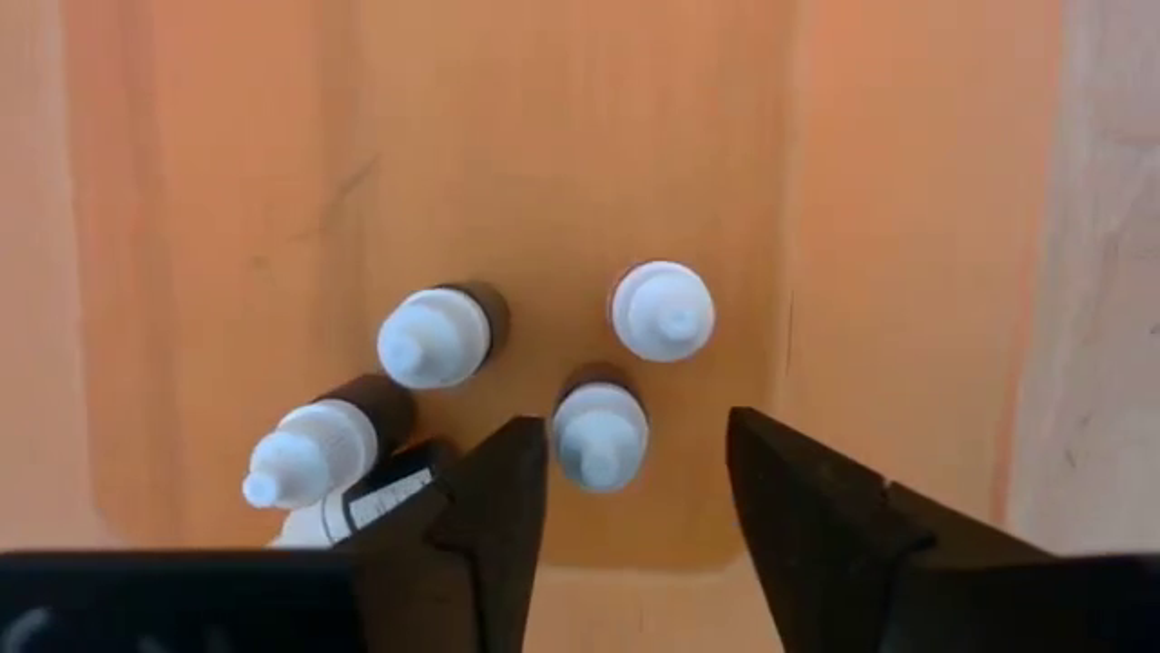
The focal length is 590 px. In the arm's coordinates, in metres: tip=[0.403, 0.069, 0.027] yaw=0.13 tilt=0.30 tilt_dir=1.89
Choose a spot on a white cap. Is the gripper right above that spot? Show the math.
White cap: at (662, 300)
Going straight down, the gripper lands at: (639, 428)
Gap right in the picture ~ 0.003 m
Gap up in the picture ~ 0.024 m
Picture right, in the arm's axes = (cos(yaw), sin(yaw)) = (cos(0.13), sin(0.13)) = (0.992, 0.130)
Picture up, in the arm's axes = (-sin(yaw), cos(yaw)) = (-0.130, 0.992)
Move = gap right * picture right + gap up * picture up = 0.003 * (0.992, 0.130) + 0.024 * (-0.130, 0.992) = (0.000, 0.024) m
Goal = tip + move = (0.403, 0.069) + (0.000, 0.024) = (0.403, 0.093) m
Distance to move = sqrt(0.000**2 + 0.024**2) = 0.024 m
Lined up (within 0.02 m)? 0.024 >= 0.02, so no
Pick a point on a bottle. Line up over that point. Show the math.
Bottle: at (328, 441)
Going straight down, the gripper lands at: (639, 428)
Gap right in the picture ~ -0.056 m
Gap up in the picture ~ -0.002 m
Picture right, in the arm's axes = (cos(yaw), sin(yaw)) = (cos(0.13), sin(0.13)) = (0.992, 0.130)
Picture up, in the arm's axes = (-sin(yaw), cos(yaw)) = (-0.130, 0.992)
Move = gap right * picture right + gap up * picture up = -0.056 * (0.992, 0.130) + (-0.002) * (-0.130, 0.992) = (-0.055, -0.009) m
Goal = tip + move = (0.403, 0.069) + (-0.055, -0.009) = (0.348, 0.060) m
Distance to move = sqrt((-0.055)**2 + (-0.009)**2) = 0.056 m
Lined up before the move (within 0.02 m)? 0.056 >= 0.02, so no
